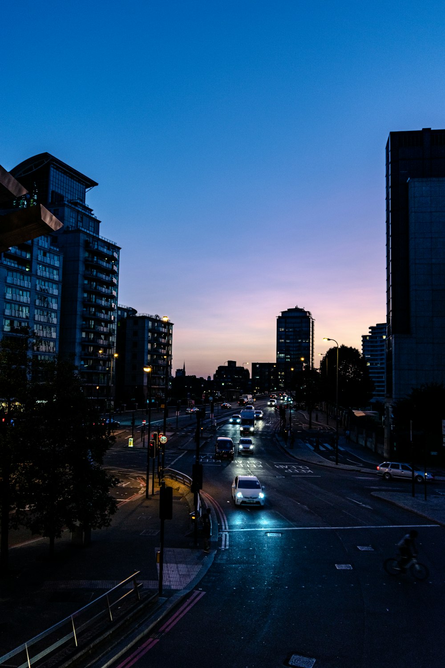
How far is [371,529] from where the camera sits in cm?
2020

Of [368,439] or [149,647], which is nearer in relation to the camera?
[149,647]

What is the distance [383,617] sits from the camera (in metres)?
11.7

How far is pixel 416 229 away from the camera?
6525 centimetres

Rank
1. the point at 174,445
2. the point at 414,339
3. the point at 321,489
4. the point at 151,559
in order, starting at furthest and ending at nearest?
1. the point at 414,339
2. the point at 174,445
3. the point at 321,489
4. the point at 151,559

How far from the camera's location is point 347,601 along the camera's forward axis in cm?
1256

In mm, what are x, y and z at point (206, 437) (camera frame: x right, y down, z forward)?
(-2169, 13756, 60781)

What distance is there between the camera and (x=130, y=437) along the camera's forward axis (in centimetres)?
5103

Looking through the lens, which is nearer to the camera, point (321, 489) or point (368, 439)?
point (321, 489)

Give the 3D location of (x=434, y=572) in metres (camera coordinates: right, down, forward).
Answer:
(6.98, 7.86, 15.02)

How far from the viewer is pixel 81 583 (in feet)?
45.4

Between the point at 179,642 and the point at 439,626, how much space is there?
632 centimetres

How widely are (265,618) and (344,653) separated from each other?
2277 millimetres

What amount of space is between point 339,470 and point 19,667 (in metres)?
34.1

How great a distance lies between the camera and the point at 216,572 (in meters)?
15.0

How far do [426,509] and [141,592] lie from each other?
1735 cm

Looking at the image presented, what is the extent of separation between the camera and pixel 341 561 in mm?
15945

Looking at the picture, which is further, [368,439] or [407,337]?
[407,337]

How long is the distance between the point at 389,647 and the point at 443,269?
62.6 meters

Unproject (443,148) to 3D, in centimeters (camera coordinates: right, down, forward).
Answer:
(3386, -2835, 6962)

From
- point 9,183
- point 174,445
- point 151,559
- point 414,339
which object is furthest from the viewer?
point 414,339

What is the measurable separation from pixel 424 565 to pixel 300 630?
228 inches

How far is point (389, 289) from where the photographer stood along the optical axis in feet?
228
